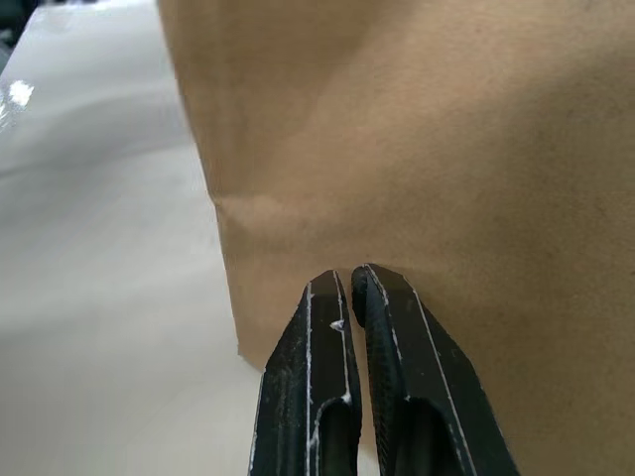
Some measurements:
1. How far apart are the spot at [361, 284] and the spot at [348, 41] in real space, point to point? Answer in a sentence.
The distance of the spot at [361, 284] from the spot at [348, 41] is about 2.3 inches.
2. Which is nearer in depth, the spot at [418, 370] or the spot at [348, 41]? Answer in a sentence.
Of the spot at [418, 370] and the spot at [348, 41], nearest the camera position is the spot at [418, 370].
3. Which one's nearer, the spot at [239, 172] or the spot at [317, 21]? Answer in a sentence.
The spot at [239, 172] and the spot at [317, 21] differ in depth, and the closer of them is the spot at [317, 21].
